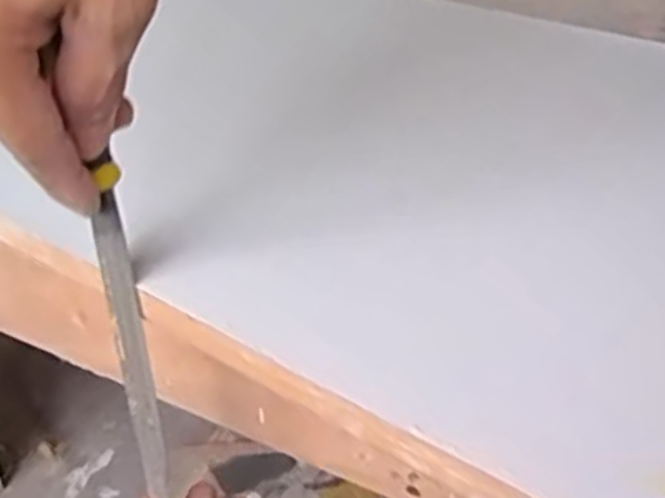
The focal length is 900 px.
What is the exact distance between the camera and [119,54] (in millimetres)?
299

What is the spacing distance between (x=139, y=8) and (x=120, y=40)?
0.01 meters

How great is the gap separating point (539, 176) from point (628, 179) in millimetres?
45

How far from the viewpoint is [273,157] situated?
477 mm

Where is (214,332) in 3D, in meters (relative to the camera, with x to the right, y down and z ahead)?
(-0.049, 0.034, 0.366)

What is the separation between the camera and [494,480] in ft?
1.00

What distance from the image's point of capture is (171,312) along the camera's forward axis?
1.247 ft

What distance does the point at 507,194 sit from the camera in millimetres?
471

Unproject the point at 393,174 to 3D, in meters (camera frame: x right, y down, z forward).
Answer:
(0.031, -0.039, 0.476)

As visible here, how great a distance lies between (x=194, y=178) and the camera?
463mm

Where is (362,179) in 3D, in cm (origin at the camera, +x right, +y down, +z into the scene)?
(1.5, -3.6, 47.0)

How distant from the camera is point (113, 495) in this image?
1.29 m

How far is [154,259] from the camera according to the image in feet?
1.33

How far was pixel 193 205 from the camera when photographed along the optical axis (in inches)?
17.32
